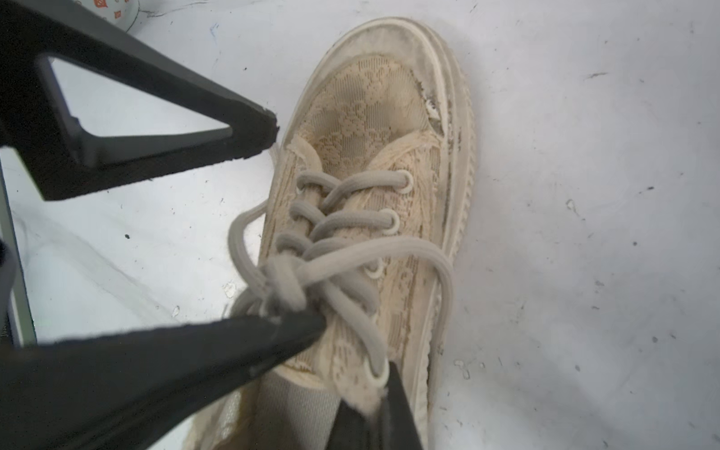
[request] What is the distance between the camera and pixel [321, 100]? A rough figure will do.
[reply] 0.15 m
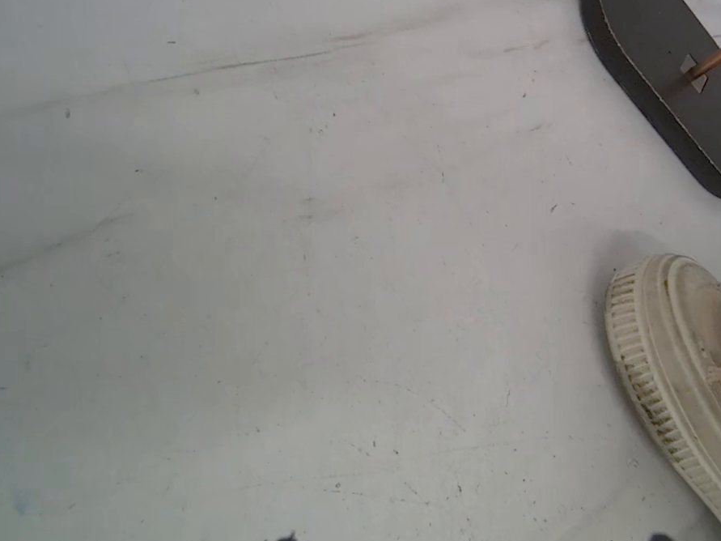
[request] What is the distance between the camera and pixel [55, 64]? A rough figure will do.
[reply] 0.23 m
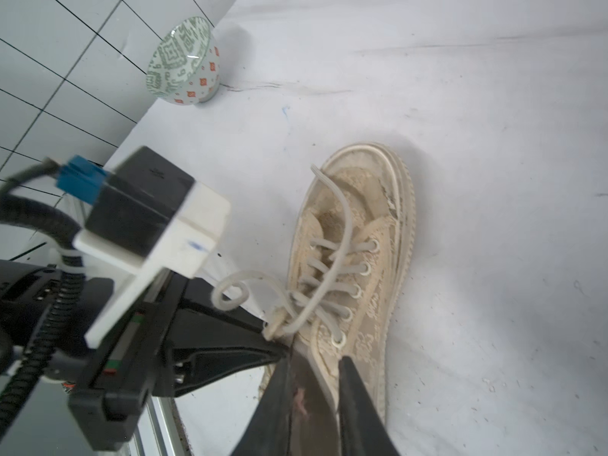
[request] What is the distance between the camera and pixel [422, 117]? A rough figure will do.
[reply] 0.23 m
